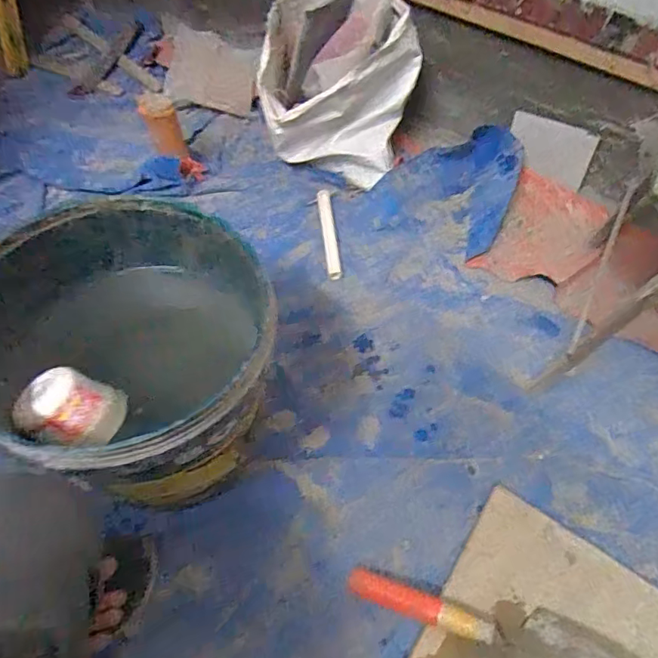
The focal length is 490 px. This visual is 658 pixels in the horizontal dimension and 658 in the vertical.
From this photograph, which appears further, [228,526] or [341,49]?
[341,49]

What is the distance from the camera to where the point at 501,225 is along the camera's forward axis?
99.1cm

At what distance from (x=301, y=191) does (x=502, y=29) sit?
471 mm

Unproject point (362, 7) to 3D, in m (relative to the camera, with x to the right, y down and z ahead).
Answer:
(0.063, -0.584, 0.881)

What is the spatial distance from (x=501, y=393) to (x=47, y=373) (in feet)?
2.09

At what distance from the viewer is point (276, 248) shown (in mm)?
957

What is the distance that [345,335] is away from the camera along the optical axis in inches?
34.01

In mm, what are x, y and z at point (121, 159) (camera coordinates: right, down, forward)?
(-406, -337, 1007)

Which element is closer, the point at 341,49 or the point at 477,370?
the point at 477,370

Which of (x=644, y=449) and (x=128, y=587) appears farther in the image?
(x=644, y=449)

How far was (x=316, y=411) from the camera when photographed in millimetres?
794

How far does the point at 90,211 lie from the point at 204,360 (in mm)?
318

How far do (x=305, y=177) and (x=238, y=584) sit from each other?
75.2 centimetres

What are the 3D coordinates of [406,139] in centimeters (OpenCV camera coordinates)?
(18.0, -43.3, 110.2)

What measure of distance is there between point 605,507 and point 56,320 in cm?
83.8

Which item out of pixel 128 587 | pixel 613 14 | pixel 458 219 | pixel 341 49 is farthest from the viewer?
pixel 458 219

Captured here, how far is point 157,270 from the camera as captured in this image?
2.186ft

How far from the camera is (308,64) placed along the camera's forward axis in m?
0.97

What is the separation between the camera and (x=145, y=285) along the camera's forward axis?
692mm

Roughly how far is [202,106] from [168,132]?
0.399ft

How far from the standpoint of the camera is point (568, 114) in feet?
2.96

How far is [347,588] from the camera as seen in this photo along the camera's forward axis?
651mm

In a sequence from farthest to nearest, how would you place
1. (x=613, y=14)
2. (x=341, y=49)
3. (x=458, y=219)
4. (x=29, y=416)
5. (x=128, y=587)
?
(x=458, y=219)
(x=341, y=49)
(x=613, y=14)
(x=128, y=587)
(x=29, y=416)
